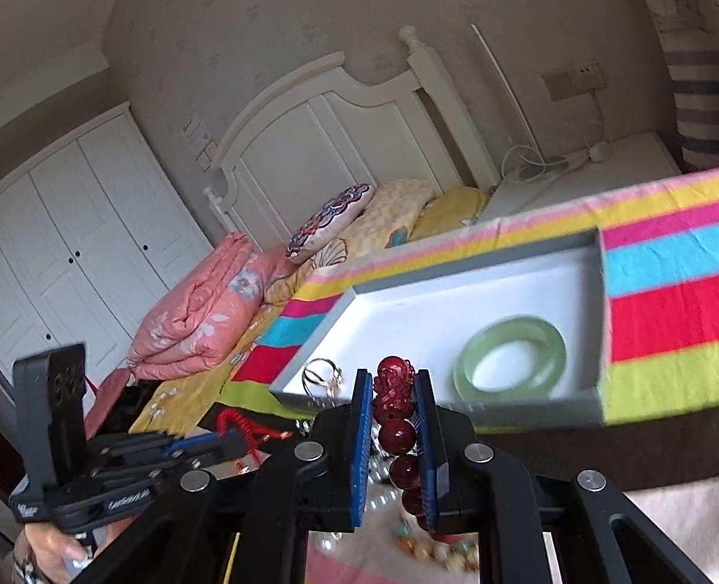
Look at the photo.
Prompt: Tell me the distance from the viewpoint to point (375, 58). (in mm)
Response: 1019

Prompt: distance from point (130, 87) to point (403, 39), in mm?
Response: 2037

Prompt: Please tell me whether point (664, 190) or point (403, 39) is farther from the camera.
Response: point (403, 39)

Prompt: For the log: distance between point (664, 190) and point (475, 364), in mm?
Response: 277

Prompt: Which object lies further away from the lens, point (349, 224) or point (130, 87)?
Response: point (130, 87)

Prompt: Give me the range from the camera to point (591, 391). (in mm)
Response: 145

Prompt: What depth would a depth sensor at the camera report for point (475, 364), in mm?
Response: 244

